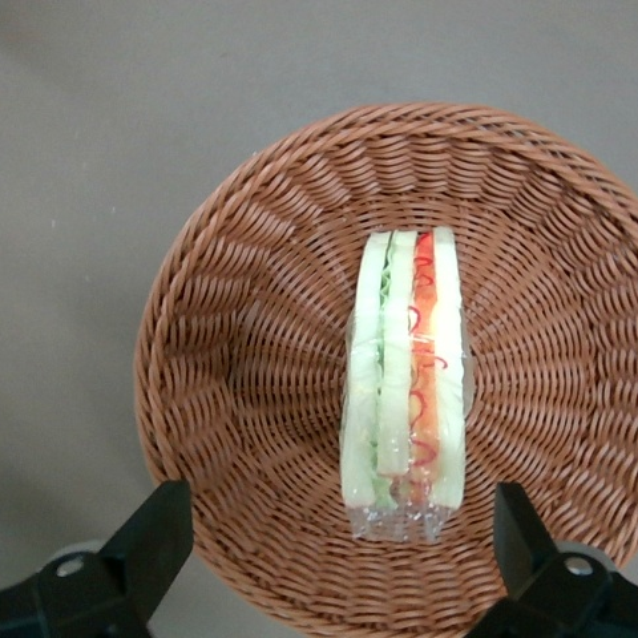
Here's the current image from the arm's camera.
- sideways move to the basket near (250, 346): Left by 0.066 m.
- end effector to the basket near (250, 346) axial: 0.143 m.
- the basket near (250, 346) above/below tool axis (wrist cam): Up by 0.017 m.
